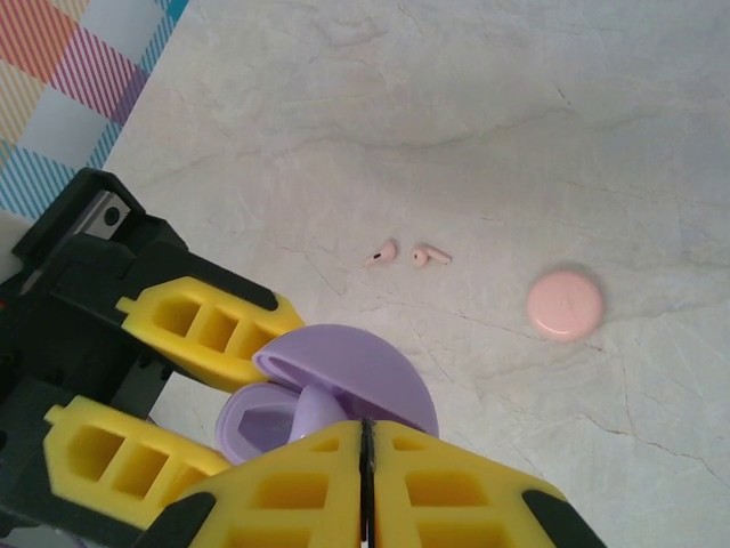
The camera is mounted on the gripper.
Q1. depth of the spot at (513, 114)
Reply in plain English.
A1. The spot at (513, 114) sits about 36.8 cm away.

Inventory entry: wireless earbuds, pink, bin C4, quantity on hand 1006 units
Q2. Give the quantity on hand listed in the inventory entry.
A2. The quantity on hand is 1006 units.

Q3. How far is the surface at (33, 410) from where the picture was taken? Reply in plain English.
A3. That's 10.2 cm.

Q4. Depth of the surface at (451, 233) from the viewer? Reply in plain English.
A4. About 37.0 cm from the camera.

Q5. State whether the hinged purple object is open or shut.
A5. The purple object is open.

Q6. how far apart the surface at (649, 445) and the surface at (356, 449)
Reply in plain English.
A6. I get 28.9 cm.

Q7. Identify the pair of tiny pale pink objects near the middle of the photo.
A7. Wireless earbuds

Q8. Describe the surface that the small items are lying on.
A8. A pale, marble-patterned surface

